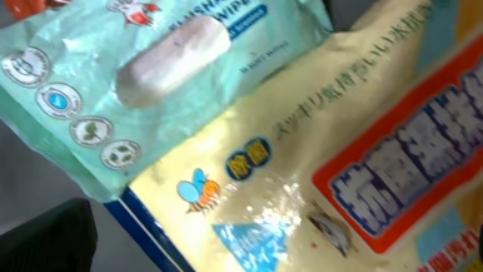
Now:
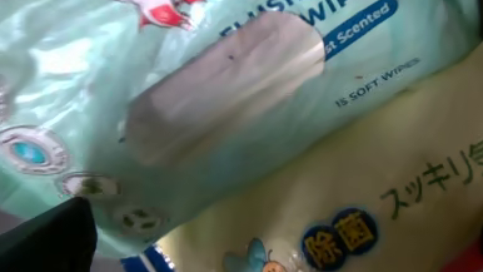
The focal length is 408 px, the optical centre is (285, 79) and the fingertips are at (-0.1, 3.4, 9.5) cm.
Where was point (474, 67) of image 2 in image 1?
[318, 46]
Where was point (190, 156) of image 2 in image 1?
[155, 103]
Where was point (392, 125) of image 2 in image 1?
[277, 87]
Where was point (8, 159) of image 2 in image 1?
[44, 106]
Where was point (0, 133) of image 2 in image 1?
[43, 87]
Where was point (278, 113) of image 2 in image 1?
[206, 75]
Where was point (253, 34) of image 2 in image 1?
[188, 30]
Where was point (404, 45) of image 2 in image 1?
[276, 33]
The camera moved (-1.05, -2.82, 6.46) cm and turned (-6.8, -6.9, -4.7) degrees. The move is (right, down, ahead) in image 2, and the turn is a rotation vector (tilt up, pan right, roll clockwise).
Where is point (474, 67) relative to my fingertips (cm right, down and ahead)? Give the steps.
In image 1: (318, 46)
Lens distortion: small
Without the rotation = (318, 46) rotated by (6.8, 6.9, 4.7) degrees = (374, 1)
Parallax in x = 374 - 474 = -100 px
Pixels from centre = 374 - 285 = 89 px
Depth = (focal length × move right - pixels from centre × move ahead) / parallax = (408 × (-1.05) - 89 × 6.46) / (-100) = (-428.4 - 574.94) / (-100) = -1003.34 / (-100) = 10.0 cm
Right of the camera = (x - centre x) × depth / focal length = (474 - 285) × 10.0 / 408 = 4.6 cm
Down from the camera = (y - centre y) × depth / focal length = (67 - 79) × 10.0 / 408 = -0.3 cm
Offset = (right, down, depth) - fingertips = (4.6, -0.3, 10.0) - (-0.1, 3.4, 9.5) = (4.7, -3.7, 0.5) cm
Between the fingers? no
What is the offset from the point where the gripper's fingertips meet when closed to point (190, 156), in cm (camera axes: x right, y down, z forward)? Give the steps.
In image 1: (155, 103)
Lens distortion: small
Without the rotation = (155, 103) rotated by (6.8, 6.9, 4.7) degrees = (208, 46)
Parallax in y = 46 - 156 = -110 px
Pixels from centre = 46 - 79 = -33 px
Depth = (focal length × move down - pixels from centre × move ahead) / parallax = (408 × (-2.82) - (-33) × 6.46) / (-110) = (-1150.56 - (-213.18)) / (-110) = -937.38 / (-110) = 8.5 cm
Right of the camera = (x - centre x) × depth / focal length = (190 - 285) × 8.5 / 408 = -2.0 cm
Down from the camera = (y - centre y) × depth / focal length = (156 - 79) × 8.5 / 408 = 1.6 cm
Offset = (right, down, depth) - fingertips = (-2.0, 1.6, 8.5) - (-0.1, 3.4, 9.5) = (-1.9, -1.8, -1.0) cm
Between the fingers? no
